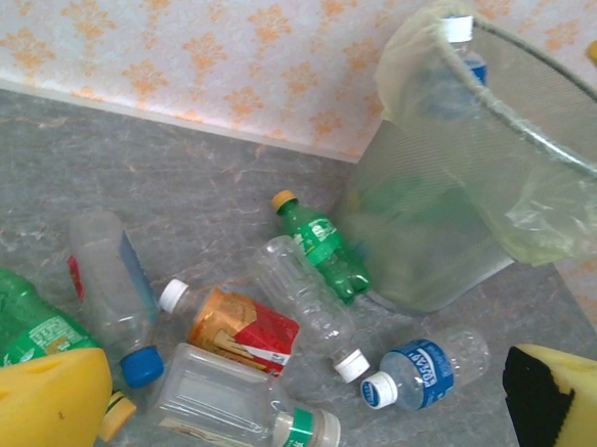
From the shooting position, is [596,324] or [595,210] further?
[596,324]

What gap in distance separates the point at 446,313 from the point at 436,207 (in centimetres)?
22.5

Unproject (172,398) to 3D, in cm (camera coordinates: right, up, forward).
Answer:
(-9.3, -12.9, 29.7)

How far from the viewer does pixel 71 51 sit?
51.8 centimetres

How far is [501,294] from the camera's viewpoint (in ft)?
2.04

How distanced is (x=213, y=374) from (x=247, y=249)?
0.19m

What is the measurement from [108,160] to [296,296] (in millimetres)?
289

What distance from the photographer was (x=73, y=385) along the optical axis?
82mm

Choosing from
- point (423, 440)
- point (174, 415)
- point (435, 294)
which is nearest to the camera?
point (174, 415)

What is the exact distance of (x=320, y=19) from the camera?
1.760 ft

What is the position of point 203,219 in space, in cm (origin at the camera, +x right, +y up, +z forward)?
(-11.6, 0.5, 49.1)

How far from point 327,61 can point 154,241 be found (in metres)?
0.35

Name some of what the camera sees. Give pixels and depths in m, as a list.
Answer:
- mid-table bottles (233, 392): 0.320 m

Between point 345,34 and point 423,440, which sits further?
point 345,34

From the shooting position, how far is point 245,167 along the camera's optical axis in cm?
57.9

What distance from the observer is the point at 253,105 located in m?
0.62

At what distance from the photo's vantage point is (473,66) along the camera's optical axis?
369 mm

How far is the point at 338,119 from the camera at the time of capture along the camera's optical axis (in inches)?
26.27
